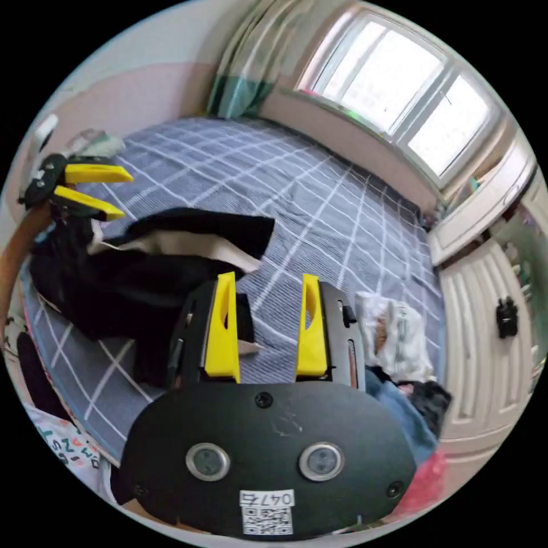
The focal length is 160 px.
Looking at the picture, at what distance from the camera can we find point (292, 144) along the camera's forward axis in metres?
0.871

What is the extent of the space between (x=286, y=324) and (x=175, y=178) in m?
0.597

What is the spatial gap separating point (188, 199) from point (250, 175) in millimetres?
274

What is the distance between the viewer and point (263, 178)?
1.869 feet

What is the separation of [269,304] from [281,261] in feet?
0.416

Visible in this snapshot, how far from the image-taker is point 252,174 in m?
0.558

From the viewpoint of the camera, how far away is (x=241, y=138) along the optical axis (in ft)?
2.363

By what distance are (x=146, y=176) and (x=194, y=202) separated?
0.274 meters

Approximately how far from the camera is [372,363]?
1.132ft

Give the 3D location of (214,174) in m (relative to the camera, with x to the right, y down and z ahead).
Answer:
(-0.225, -0.374, 0.495)

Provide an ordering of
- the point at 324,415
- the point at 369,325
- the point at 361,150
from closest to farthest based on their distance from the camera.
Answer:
the point at 324,415 < the point at 369,325 < the point at 361,150

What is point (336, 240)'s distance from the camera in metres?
0.534

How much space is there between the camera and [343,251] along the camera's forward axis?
51.8cm

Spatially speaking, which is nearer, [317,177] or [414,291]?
[414,291]

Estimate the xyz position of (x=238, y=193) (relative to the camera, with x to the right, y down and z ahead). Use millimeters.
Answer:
(-123, -281, 488)

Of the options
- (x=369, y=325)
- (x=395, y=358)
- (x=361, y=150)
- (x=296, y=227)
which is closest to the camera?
(x=395, y=358)

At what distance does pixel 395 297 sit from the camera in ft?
1.669

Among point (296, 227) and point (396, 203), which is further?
point (396, 203)

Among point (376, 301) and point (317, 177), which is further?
point (317, 177)

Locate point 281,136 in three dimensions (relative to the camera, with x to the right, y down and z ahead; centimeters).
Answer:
(4.3, -102.4, 89.9)

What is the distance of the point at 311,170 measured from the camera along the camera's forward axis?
0.742 metres

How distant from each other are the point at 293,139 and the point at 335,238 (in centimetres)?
96.9

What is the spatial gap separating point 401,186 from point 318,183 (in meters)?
0.838
